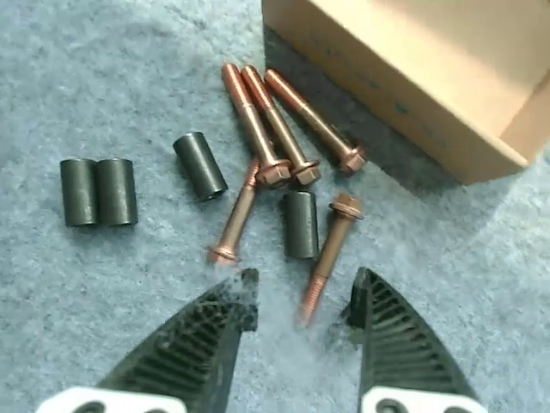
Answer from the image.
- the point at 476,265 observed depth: 224 millimetres.
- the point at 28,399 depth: 206 millimetres.
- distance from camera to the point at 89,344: 210 millimetres.
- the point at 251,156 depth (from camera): 222 millimetres.
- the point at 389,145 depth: 226 millimetres.
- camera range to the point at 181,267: 215 millimetres.
